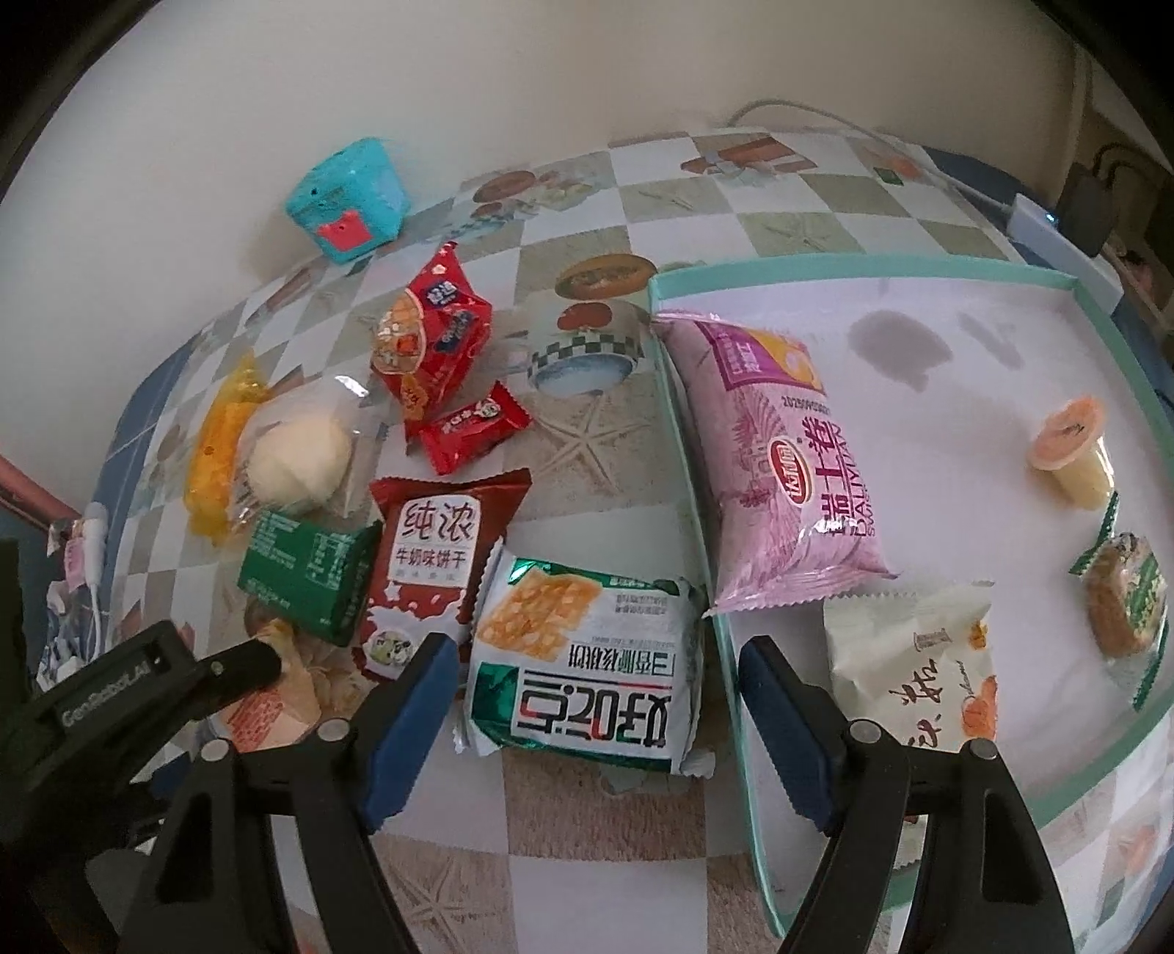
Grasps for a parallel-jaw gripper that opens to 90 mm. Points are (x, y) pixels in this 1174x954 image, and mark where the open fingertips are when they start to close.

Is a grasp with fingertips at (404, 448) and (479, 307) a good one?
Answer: No

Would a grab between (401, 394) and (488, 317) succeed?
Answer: No

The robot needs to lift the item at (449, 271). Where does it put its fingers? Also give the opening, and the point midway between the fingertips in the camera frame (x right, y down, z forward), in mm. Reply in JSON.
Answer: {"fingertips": [[379, 414], [511, 301]], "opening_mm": 82, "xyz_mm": [-70, -76, 193]}

